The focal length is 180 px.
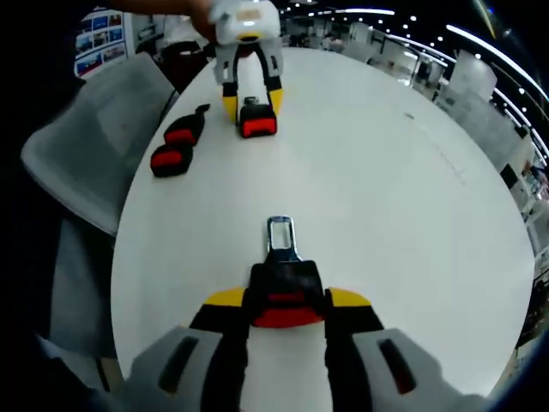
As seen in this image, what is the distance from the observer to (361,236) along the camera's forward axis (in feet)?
0.524

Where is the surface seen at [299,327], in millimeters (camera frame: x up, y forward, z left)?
(-87, 115, -15)

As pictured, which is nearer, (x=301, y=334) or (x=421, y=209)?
(x=301, y=334)

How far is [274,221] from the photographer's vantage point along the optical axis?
15.8cm

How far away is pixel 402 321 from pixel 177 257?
8.33 inches

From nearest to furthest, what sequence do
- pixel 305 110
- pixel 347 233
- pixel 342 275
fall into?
pixel 342 275 < pixel 347 233 < pixel 305 110

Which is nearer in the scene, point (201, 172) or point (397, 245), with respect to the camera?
point (397, 245)

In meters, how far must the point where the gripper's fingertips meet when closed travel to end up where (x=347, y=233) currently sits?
0.080

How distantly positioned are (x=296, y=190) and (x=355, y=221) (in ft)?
0.222

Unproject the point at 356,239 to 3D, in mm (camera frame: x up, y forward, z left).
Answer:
(-27, 157, -71)

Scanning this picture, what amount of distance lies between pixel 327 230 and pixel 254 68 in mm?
679

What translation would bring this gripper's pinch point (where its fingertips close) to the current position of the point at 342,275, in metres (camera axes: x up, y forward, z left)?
(0.008, 0.014, -0.048)

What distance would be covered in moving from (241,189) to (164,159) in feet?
0.340

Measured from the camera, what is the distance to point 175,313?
0.371ft

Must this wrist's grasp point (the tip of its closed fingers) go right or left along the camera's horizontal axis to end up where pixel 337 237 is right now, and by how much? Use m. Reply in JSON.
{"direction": "right", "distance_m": 0.048}

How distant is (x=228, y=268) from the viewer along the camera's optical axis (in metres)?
0.139

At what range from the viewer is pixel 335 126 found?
0.880ft

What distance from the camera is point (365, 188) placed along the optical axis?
0.194 meters

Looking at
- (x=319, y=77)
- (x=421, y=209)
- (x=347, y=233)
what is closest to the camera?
(x=347, y=233)

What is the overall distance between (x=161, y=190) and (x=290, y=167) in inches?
6.15

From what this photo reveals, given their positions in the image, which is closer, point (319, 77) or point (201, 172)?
point (201, 172)

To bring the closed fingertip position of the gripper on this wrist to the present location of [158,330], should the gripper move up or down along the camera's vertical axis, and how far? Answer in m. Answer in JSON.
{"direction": "down", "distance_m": 0.038}

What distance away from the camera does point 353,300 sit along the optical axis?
85 millimetres

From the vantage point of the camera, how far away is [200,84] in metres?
0.424

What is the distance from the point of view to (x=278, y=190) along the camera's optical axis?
0.185 metres

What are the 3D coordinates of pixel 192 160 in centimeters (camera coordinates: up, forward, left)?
(6.6, 21.1, 11.4)

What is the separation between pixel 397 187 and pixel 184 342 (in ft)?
0.833
